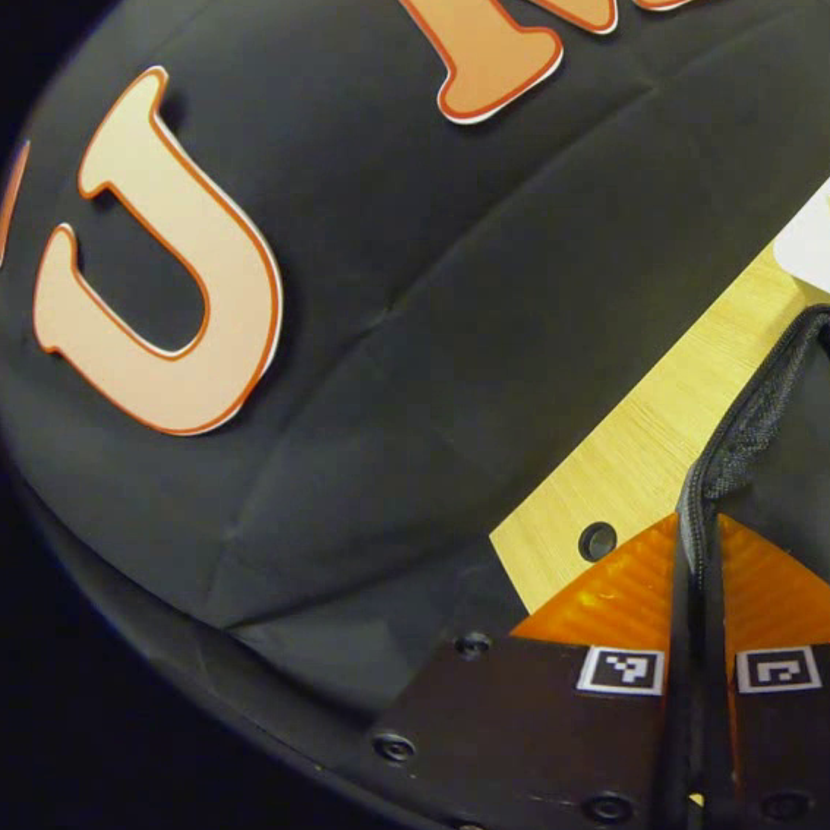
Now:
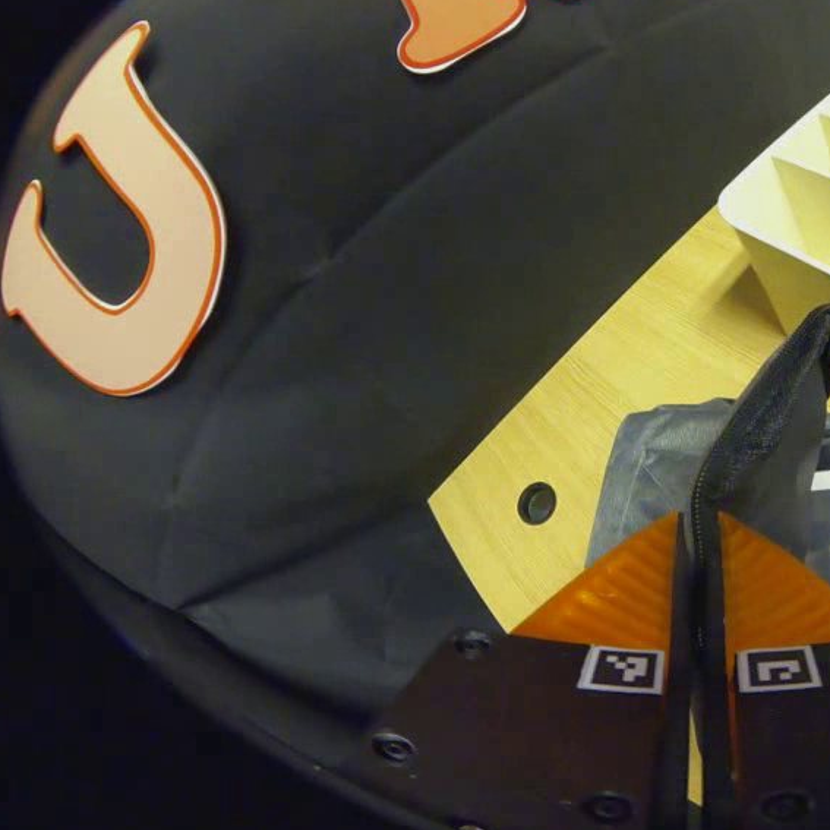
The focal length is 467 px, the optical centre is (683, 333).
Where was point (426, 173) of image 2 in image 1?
[478, 224]
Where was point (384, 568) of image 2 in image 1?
[441, 599]
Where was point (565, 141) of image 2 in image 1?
[617, 185]
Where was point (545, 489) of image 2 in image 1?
[606, 528]
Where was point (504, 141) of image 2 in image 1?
[555, 189]
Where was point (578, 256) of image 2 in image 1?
[637, 299]
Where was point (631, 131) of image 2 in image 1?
[682, 171]
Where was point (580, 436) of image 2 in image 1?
[641, 478]
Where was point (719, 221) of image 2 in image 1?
[774, 262]
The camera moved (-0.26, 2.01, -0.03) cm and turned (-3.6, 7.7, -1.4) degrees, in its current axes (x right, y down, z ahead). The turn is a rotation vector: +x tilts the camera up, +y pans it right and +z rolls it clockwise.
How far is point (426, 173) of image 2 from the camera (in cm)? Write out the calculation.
Same point in image 1: (478, 224)
Lens distortion: too large to triangulate
Depth by eye ≈ 32.9 cm
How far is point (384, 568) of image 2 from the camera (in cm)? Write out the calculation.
Same point in image 1: (441, 599)
Lens distortion: too large to triangulate
Depth by eye ≈ 49.5 cm
